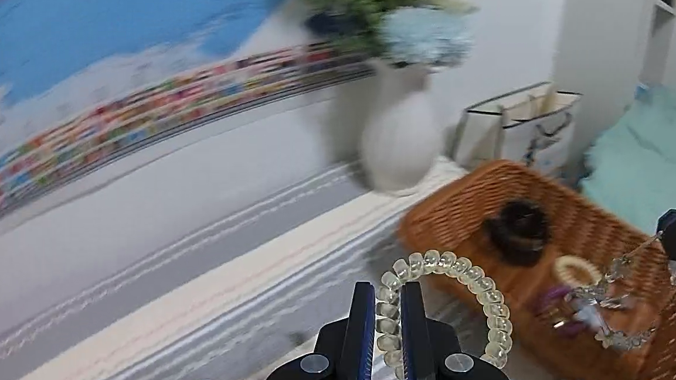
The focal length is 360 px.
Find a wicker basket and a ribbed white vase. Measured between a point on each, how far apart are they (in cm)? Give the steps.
Wicker basket: at (481, 194), depth ≈ 39.0 cm
Ribbed white vase: at (399, 144), depth ≈ 40.1 cm
Offset across the image ≈ 10.6 cm
Depth offset = 40.1 − 39.0 = 1.1 cm
Straight-line distance = √(offset across the image² + depth offset²) = √(10.6² + 1.1²) = 10.7 cm
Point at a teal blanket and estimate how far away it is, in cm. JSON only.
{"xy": [656, 160], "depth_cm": 61.2}
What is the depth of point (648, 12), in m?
0.583
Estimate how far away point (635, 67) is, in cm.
65.0
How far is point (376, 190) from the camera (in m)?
0.460
